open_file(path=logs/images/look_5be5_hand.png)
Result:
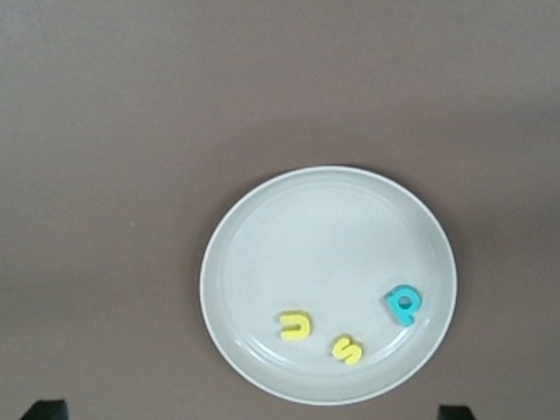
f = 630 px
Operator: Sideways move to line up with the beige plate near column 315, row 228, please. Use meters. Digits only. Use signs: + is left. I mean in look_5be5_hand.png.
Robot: -0.025
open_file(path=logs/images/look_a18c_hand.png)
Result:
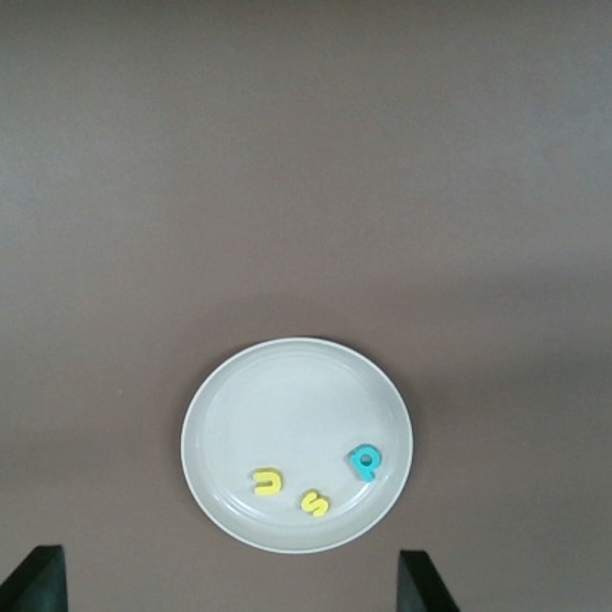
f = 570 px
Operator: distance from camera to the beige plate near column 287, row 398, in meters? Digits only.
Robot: 0.496
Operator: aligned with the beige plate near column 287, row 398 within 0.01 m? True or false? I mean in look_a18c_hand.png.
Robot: false
